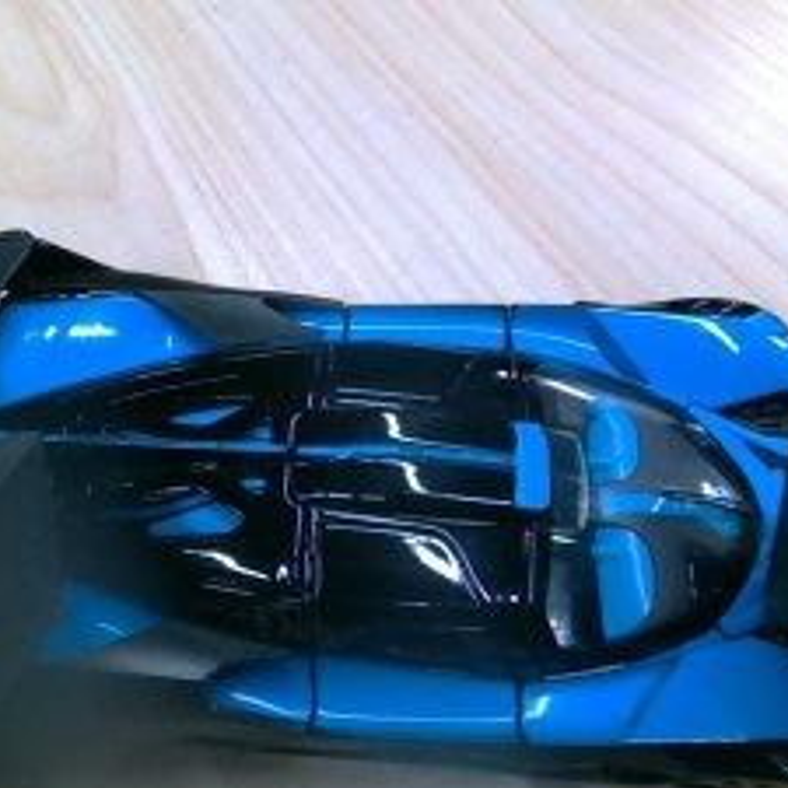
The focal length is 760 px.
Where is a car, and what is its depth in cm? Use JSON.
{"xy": [443, 499], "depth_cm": 9.1}
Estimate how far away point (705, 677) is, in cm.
9.0
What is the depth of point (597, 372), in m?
0.109
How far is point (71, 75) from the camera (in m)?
0.184
